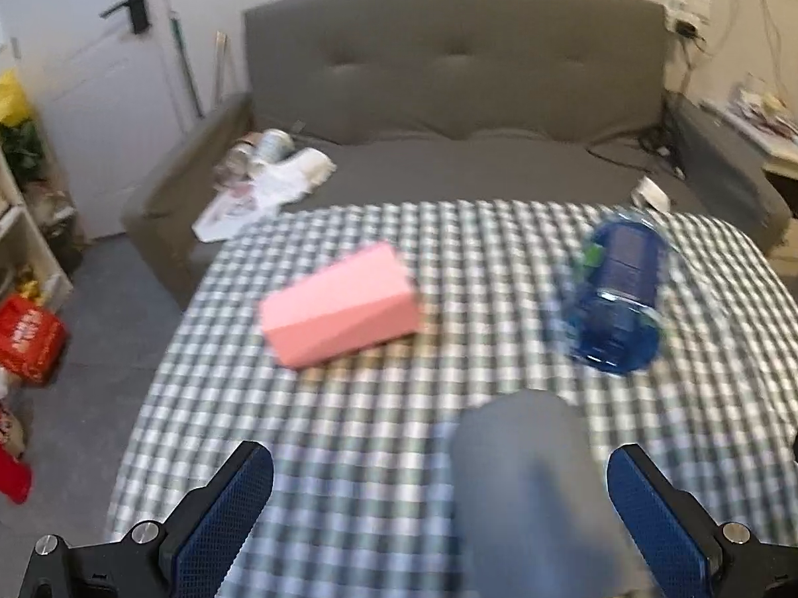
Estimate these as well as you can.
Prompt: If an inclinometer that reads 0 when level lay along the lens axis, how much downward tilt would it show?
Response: 44°

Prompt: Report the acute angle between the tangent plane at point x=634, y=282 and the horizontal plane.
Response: 3°

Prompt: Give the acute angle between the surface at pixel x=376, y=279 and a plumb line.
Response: 61°

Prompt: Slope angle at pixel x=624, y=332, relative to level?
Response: 86°

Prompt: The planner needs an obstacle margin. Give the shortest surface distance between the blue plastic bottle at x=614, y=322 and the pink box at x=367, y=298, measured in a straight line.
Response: 3.6 inches

